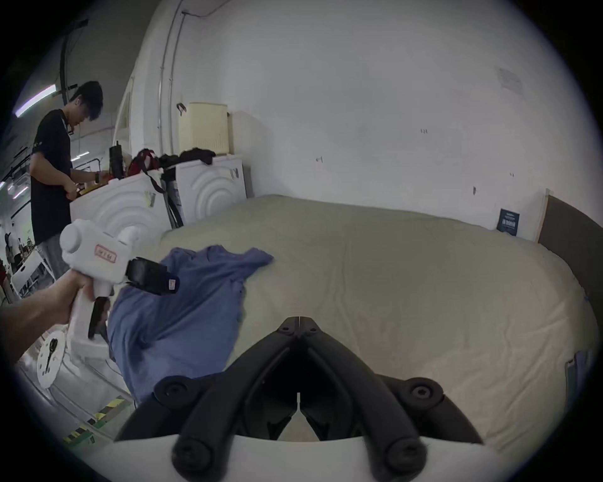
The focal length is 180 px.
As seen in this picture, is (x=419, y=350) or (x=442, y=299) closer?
(x=419, y=350)

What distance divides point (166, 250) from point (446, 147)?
4.649ft

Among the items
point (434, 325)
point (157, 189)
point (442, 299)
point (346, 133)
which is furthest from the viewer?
point (346, 133)

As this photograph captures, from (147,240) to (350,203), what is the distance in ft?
3.995

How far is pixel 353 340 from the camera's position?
24.4 centimetres

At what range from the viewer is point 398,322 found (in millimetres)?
262

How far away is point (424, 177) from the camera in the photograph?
79.6 cm

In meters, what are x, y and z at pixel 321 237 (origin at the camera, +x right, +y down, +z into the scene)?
(0.065, -0.013, 0.587)

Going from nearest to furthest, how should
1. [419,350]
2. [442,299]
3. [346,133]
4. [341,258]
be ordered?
[419,350] < [442,299] < [341,258] < [346,133]

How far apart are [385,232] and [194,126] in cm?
141.2

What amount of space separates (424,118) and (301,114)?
76.2 cm

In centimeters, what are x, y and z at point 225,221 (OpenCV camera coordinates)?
(-36.3, -9.8, 80.5)

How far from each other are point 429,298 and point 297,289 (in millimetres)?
282

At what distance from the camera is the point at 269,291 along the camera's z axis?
361 mm

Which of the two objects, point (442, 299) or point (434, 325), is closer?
point (434, 325)

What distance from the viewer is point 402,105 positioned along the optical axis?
686 millimetres

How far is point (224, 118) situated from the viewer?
45.95 inches

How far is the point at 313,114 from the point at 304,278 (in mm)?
1064

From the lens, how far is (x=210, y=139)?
112.7 centimetres

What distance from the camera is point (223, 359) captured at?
216 mm

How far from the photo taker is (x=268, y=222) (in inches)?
29.23

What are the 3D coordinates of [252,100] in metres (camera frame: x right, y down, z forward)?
(-0.387, -1.117, 1.097)

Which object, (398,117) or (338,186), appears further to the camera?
(338,186)
